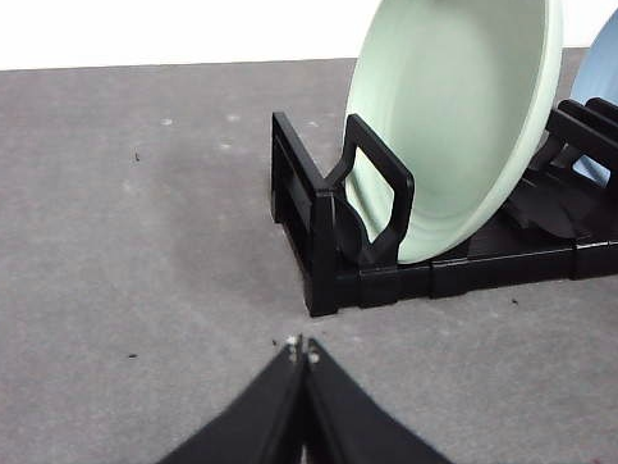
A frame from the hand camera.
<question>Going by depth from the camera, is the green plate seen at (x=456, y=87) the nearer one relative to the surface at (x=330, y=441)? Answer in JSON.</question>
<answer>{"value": false}</answer>
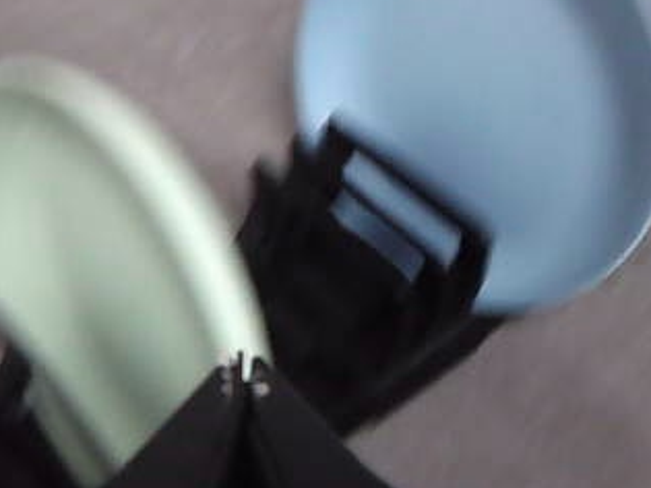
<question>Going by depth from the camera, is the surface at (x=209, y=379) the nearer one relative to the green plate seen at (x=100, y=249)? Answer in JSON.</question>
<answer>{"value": true}</answer>
